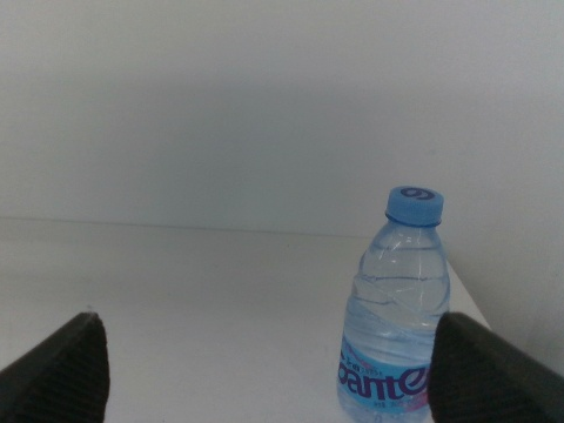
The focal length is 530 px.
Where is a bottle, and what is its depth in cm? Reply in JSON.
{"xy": [397, 304], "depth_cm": 32.5}
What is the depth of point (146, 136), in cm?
61.5
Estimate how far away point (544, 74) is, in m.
0.564
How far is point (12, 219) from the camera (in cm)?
65.8
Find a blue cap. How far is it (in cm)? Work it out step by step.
Location: (415, 203)
Endpoints: (388, 202), (440, 210)
Size in pixels = sqrt((440 - 388)^2 + (210 - 202)^2) = 53 px
True size: about 2.9 cm
Depth = focal length * true size / size in pixels = 530 * 2.9 / 53 = 29.0 cm
